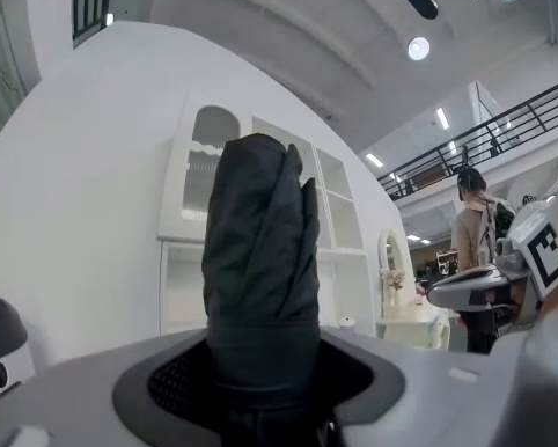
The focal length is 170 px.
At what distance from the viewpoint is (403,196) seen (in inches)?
158.36

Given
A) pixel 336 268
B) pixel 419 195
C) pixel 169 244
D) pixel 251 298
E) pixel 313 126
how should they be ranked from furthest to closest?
pixel 419 195 > pixel 313 126 > pixel 336 268 > pixel 169 244 > pixel 251 298

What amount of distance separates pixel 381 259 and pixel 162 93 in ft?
6.95

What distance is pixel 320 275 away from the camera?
1.01 m

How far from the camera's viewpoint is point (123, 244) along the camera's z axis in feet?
1.59

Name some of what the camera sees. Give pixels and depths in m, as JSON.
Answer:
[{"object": "umbrella", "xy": [259, 262], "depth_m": 0.081}]

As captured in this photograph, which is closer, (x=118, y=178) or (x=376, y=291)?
(x=118, y=178)

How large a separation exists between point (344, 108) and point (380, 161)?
198.4 centimetres

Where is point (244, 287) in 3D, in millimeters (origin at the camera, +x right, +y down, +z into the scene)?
(-16, 30, 75)

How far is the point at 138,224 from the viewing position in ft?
1.78

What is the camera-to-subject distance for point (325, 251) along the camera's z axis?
738 millimetres

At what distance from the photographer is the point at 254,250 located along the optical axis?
0.08m

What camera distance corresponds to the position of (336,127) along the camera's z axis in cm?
524.2

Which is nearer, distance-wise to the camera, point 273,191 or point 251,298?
point 251,298

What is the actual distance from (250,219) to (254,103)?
1509 mm

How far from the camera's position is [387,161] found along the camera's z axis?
509.0cm

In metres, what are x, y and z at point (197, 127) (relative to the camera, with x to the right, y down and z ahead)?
(-0.286, -0.355, 0.559)

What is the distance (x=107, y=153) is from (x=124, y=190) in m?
0.22
